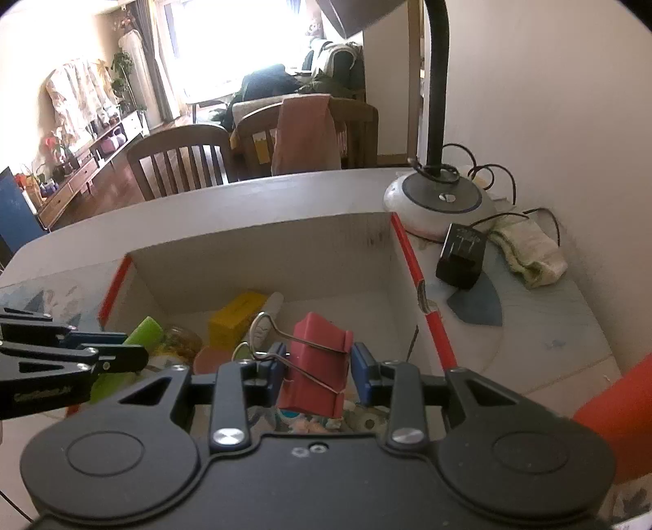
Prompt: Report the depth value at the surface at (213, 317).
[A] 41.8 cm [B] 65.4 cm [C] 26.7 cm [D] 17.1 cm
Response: [C] 26.7 cm

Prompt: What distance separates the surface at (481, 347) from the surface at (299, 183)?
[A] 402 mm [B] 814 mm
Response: [A] 402 mm

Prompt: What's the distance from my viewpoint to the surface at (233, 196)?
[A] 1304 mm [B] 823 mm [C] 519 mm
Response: [C] 519 mm

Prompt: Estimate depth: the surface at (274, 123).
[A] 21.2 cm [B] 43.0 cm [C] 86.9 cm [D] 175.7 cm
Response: [C] 86.9 cm

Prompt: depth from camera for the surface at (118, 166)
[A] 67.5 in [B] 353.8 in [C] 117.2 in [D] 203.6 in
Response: [C] 117.2 in

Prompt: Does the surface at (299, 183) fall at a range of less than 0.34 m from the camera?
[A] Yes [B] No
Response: [B] No

